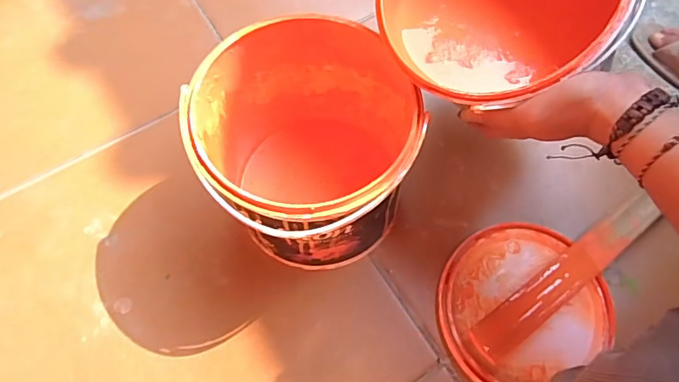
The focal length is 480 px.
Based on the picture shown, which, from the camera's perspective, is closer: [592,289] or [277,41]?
[277,41]

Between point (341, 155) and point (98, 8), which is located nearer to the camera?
point (341, 155)

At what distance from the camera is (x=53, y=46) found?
2.133 ft

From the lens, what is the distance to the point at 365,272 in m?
0.508

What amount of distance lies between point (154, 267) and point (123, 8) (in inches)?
14.47

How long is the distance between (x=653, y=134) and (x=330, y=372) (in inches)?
13.79

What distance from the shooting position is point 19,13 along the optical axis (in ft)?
2.195

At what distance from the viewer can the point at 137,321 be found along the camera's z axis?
0.506 metres

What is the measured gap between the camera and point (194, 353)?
49.0 cm

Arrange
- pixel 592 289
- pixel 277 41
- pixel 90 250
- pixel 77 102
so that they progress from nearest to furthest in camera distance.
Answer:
pixel 277 41 → pixel 592 289 → pixel 90 250 → pixel 77 102

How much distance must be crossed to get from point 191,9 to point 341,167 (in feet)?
1.024

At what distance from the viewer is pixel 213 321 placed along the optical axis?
49.9cm

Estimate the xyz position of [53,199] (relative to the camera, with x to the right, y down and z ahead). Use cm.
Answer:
(-30.7, 0.8, 55.9)

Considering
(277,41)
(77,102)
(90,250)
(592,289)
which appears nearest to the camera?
(277,41)

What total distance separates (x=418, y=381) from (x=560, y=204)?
254mm

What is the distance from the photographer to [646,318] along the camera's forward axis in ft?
1.577

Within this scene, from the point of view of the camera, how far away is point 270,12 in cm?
64.0

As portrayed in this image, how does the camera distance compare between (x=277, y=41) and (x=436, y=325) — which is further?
(x=436, y=325)

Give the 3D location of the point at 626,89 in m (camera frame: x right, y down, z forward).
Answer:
(0.189, -0.067, 0.299)

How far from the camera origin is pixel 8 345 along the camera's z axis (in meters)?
0.509

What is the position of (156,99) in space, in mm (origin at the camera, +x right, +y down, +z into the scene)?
(-217, -110, 603)

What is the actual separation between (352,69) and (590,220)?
0.313 m

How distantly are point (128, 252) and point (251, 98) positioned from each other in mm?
204
